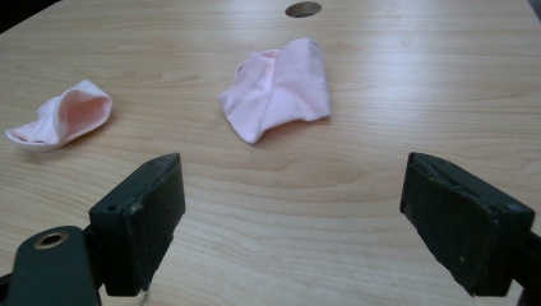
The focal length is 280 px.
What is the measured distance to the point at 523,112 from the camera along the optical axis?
207mm

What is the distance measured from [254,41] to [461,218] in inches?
12.52

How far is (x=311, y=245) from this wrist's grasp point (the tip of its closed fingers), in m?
0.075

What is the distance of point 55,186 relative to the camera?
0.231 metres

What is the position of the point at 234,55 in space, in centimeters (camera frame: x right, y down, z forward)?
(-4.2, -11.4, 32.6)

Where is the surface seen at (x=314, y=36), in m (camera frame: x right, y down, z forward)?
(0.053, -0.137, 0.326)

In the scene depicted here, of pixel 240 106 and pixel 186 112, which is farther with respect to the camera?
pixel 186 112

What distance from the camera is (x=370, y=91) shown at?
249 mm

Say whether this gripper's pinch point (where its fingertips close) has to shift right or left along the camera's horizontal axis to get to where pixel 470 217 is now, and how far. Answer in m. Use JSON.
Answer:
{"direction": "right", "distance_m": 0.039}

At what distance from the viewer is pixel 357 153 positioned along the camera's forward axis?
20.6 centimetres

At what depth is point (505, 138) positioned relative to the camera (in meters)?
0.194

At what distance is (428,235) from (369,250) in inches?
3.38

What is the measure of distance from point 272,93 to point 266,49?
109mm

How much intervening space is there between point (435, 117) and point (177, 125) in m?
0.220

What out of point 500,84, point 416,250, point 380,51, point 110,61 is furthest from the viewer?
point 110,61

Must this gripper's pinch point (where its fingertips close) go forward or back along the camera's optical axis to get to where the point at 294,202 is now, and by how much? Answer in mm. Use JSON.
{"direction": "forward", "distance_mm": 75}

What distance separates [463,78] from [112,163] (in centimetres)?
31.5

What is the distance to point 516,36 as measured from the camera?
0.879ft

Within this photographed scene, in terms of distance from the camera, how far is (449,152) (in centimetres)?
19.4

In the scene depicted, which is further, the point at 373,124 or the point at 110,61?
the point at 110,61

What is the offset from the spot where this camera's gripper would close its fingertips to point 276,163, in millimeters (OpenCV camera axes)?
(-4, 2, 98)

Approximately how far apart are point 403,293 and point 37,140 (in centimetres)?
30.6

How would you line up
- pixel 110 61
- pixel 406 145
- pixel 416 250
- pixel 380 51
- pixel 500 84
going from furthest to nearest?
pixel 110 61 > pixel 380 51 > pixel 500 84 > pixel 406 145 > pixel 416 250

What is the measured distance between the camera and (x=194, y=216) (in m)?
0.192

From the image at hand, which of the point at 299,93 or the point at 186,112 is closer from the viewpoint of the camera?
the point at 299,93

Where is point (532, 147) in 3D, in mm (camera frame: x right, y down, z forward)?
(178, -4, 187)

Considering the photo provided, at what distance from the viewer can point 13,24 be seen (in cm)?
53.7
